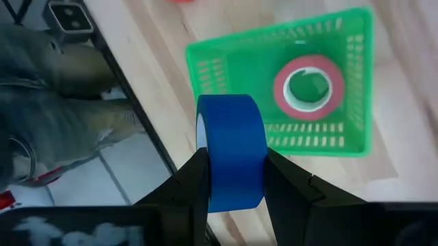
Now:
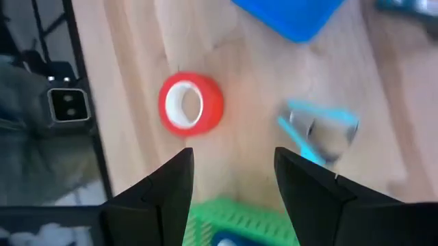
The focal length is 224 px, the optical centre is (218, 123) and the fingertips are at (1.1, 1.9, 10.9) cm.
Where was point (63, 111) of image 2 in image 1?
[67, 23]
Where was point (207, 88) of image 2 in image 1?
out of view
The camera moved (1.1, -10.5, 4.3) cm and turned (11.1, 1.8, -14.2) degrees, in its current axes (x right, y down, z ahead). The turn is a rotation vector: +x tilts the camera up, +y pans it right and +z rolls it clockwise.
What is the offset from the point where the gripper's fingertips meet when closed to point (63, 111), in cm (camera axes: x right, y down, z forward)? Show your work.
In image 1: (67, 23)
Lens distortion: small
Without the rotation = (67, 23) rotated by (-11.1, -1.8, 14.2) degrees = (91, 38)
Disparity in y = 38 - 111 = -73 px
Pixels from centre = 38 - 123 = -85 px
Depth = (focal length * move down - pixels from centre * move ahead) / disparity = (224 * (-10.5) - (-85) * 4.3) / (-73) = (-2352 - (-365.5)) / (-73) = -1986.5 / (-73) = 27.2 cm
Right of the camera ≈ -19.1 cm
Down from the camera ≈ -1.4 cm
Offset = (right, down, depth) - fingertips = (-19.1, -1.4, 27.2) - (1.1, 1.9, 10.9) = (-20.2, -3.3, 16.3) cm
Would the fingertips close on that exact spot? no
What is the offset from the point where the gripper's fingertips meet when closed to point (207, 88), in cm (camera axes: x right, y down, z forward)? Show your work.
In image 1: out of view, so can't triangulate
Depth by eye ≈ 20.1 cm
Right of the camera = (x - centre x) * depth / focal length = (207 - 218) * 20.1 / 224 = -1.0 cm
Down from the camera = (y - centre y) * depth / focal length = (88 - 123) * 20.1 / 224 = -3.1 cm
Offset = (right, down, depth) - fingertips = (-1.0, -3.1, 20.1) - (1.1, 1.9, 10.9) = (-2.1, -5.0, 9.2) cm
Would the fingertips close on that exact spot? no
